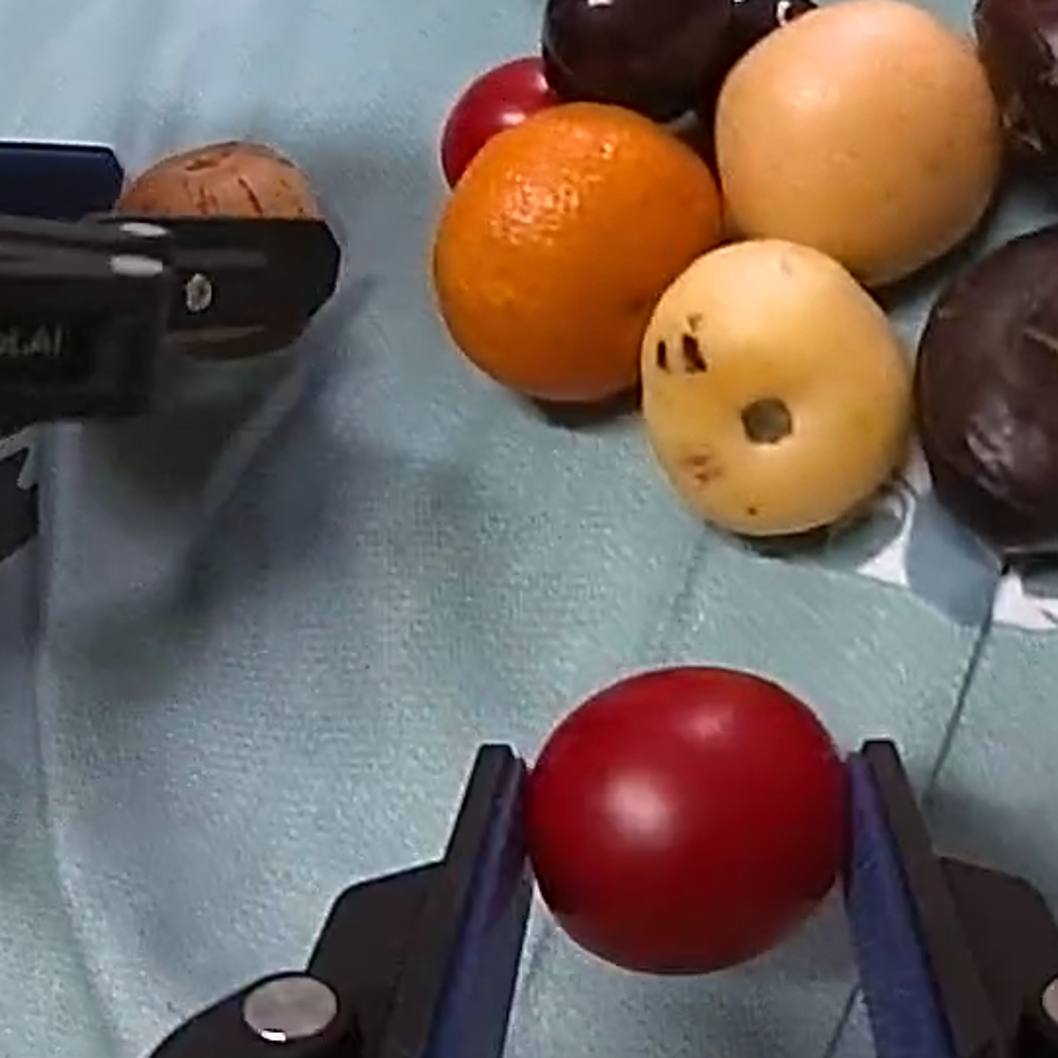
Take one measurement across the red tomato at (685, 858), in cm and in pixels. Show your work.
Actual size ≈ 3.0 cm
Edges: (685, 667), (685, 974)
Apparent size = 974 - 667 = 307 px
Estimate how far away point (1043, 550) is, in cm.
14.9
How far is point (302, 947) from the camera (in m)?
0.159
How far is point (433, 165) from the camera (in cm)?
22.5
